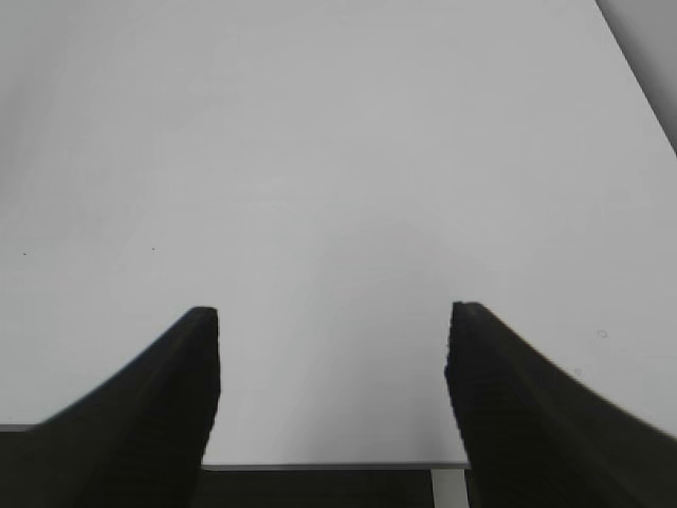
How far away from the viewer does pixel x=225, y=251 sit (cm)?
The camera is 41.9 centimetres from pixel x=225, y=251.
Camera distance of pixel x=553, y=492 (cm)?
Roughly 6.9 centimetres.
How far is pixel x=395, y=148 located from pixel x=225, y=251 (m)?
Best guess: 0.185 metres.
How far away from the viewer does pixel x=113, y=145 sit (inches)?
Roughly 19.1 inches.
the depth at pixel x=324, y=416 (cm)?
Roughly 34.4 centimetres.
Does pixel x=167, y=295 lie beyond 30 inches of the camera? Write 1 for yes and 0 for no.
0
